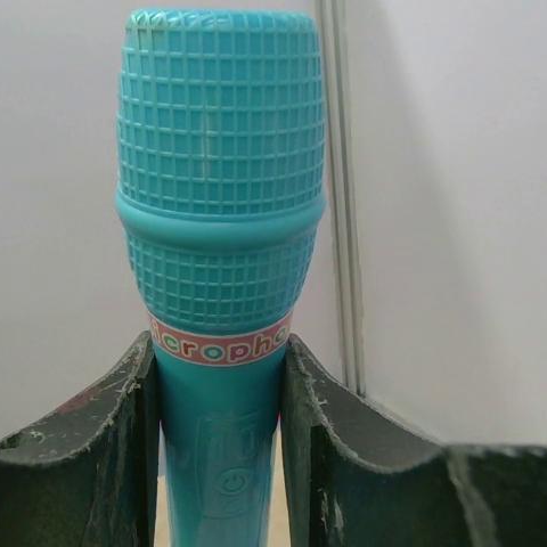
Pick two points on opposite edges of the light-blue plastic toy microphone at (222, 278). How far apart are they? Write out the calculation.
True size ≈ 3.7 cm
Endpoints: (136, 278), (304, 278)
Size in pixels = 304 - 136 = 168 px
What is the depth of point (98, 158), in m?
0.66
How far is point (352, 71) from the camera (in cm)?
76.7
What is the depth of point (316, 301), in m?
0.87
